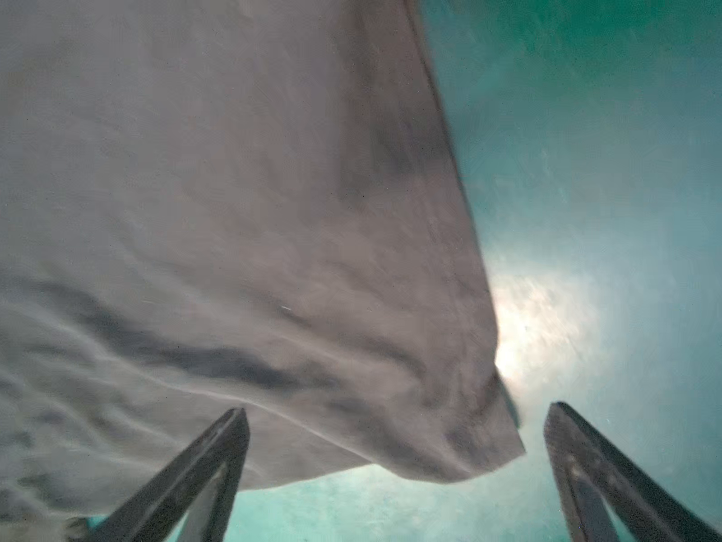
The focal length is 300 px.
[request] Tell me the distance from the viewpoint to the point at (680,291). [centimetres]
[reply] 14.8 centimetres
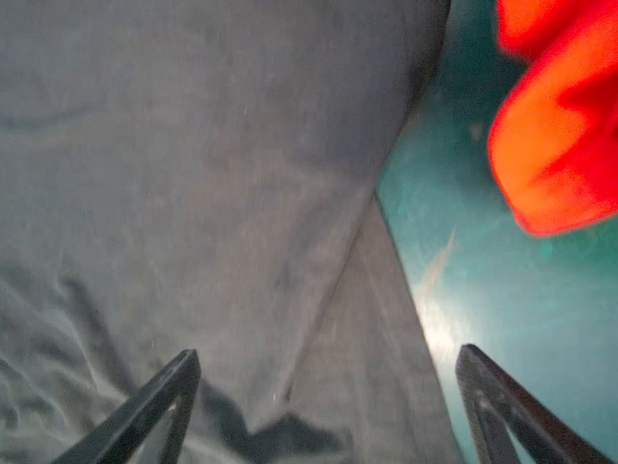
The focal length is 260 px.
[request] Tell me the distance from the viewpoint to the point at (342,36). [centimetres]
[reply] 15.5 centimetres
